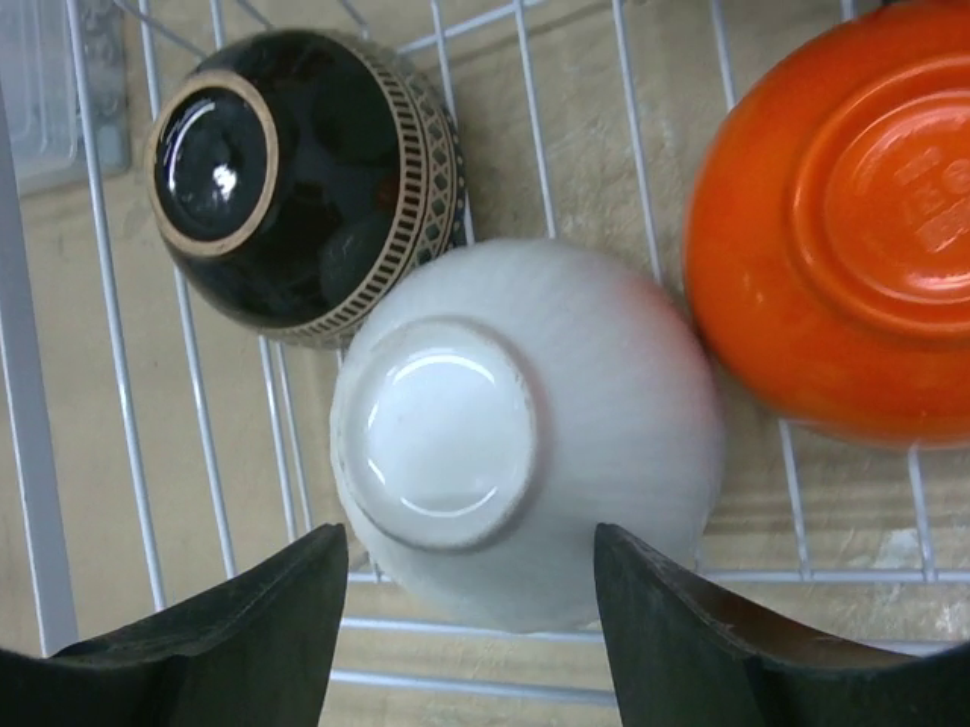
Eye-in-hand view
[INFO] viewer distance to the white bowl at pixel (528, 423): 0.148 m
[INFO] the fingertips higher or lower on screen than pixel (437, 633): higher
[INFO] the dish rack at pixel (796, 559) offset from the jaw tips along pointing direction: 0.029 m
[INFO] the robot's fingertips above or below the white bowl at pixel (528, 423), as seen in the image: below
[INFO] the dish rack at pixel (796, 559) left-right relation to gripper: right
